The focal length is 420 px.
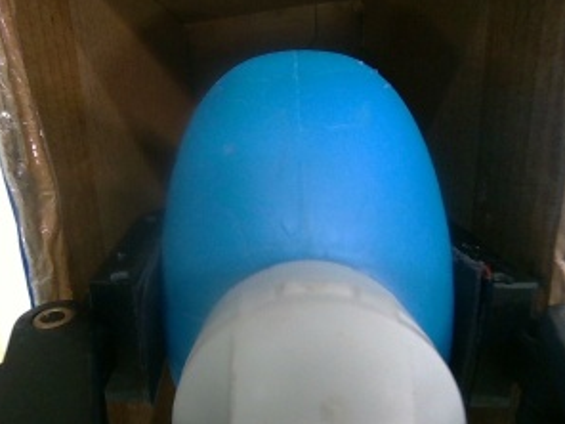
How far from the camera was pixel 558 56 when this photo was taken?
72 millimetres

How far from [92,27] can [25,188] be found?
0.163ft

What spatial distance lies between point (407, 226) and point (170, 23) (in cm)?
15.3

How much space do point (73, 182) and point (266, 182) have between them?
0.04m

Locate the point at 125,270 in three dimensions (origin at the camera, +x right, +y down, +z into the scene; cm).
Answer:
(-2.8, 1.0, 7.0)

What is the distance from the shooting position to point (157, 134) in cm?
13.9

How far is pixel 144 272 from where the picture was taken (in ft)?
0.24

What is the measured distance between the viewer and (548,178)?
76 mm

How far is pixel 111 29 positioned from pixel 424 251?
98mm

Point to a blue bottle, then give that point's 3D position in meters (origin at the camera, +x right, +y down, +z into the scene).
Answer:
(308, 201), at (0.004, -0.002, 0.072)

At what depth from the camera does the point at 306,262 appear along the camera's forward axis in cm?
6.8

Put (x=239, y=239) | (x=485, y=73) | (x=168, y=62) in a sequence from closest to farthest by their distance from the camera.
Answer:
(x=239, y=239) < (x=485, y=73) < (x=168, y=62)

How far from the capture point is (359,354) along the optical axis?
53 mm

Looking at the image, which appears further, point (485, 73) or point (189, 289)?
point (485, 73)

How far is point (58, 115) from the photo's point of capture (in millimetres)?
79

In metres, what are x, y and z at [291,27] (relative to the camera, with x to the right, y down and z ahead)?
(0.004, -0.095, 0.214)

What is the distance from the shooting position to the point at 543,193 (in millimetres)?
78
